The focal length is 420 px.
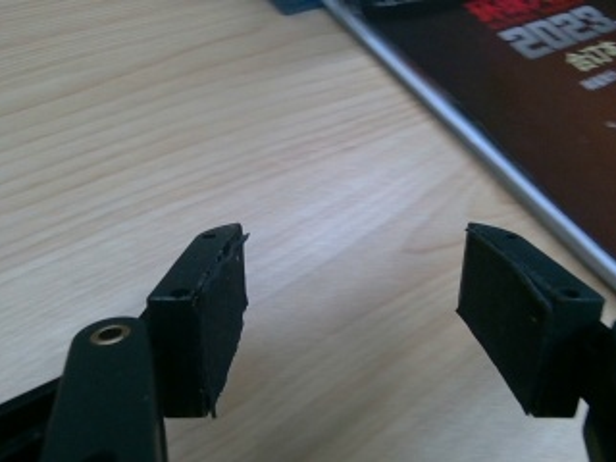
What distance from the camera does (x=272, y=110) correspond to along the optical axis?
16.9 cm

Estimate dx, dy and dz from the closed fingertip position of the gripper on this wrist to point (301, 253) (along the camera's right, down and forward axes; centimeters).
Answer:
(-1.4, 0.1, 2.4)

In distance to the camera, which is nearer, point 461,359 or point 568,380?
point 568,380

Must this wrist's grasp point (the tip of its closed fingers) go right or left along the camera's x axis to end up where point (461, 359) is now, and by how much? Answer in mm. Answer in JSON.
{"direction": "right", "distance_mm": 34}

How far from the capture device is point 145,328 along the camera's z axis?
0.217 ft

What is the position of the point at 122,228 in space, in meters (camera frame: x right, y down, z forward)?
(-0.059, -0.001, 0.132)

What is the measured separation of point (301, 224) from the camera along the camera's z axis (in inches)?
5.60

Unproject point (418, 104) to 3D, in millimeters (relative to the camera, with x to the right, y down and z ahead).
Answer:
(49, -56, 183)

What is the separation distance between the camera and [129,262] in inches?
4.98

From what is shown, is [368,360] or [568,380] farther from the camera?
[368,360]

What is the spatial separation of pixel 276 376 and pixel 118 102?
0.119 metres

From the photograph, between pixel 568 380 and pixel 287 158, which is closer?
pixel 568 380

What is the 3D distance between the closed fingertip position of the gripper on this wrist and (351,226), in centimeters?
3.3

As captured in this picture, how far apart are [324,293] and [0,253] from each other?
0.097 meters

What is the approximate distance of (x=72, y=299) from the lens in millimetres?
118

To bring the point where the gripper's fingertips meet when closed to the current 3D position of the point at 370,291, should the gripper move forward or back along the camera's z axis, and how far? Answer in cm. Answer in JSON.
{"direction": "forward", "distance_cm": 2.0}

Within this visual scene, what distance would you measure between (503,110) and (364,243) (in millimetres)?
93

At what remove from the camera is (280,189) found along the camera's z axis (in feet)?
0.487

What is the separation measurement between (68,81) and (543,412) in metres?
0.186

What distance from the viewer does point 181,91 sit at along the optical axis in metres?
0.168

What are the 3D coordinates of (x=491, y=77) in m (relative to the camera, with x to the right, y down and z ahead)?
(0.084, -0.070, 0.189)

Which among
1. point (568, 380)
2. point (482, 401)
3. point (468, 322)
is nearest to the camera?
point (568, 380)

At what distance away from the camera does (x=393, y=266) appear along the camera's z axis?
13.8 cm

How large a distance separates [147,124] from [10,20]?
0.086 m

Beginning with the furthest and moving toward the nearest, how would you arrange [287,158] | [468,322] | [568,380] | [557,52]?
[557,52]
[287,158]
[468,322]
[568,380]

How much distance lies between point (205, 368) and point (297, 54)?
0.523 feet

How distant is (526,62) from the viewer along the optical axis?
0.652 ft
